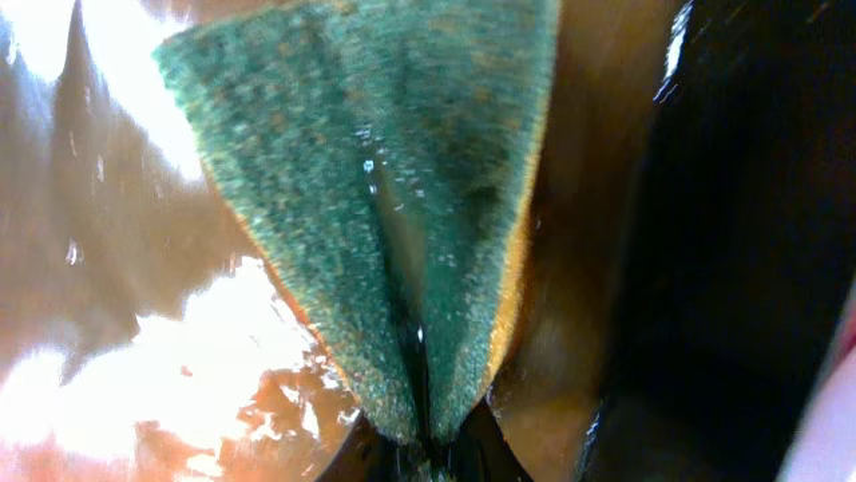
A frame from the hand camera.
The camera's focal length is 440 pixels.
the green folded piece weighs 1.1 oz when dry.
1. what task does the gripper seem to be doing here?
wiping a shiny brown surface
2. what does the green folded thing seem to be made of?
spongy or felt-like material
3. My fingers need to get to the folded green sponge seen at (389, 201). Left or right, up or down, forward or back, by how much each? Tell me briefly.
It's 7 millimetres left, 41 millimetres up and 12 millimetres forward.
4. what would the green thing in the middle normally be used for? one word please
cleaning
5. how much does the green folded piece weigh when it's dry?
it weighs 1.1 oz when dry.
